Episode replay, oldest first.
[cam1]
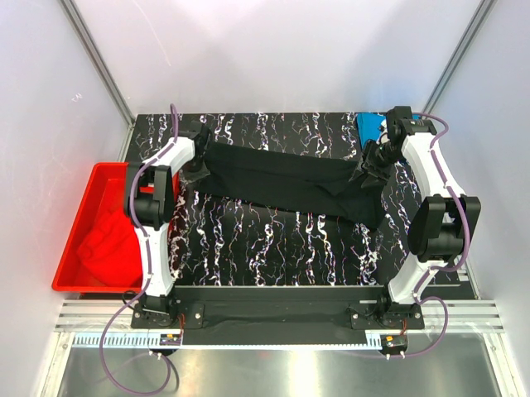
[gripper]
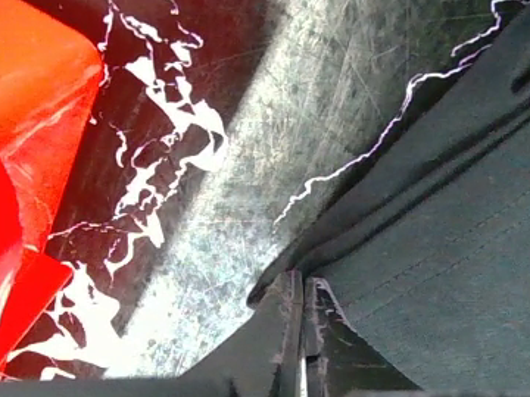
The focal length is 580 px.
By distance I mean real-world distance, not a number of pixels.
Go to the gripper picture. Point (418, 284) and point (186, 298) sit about 0.065 m from each other.
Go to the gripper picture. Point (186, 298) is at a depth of 0.165 m.
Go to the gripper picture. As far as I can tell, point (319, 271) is 0.148 m from the camera.
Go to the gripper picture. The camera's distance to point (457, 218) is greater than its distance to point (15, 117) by 0.033 m.
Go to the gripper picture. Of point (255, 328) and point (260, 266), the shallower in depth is point (255, 328).
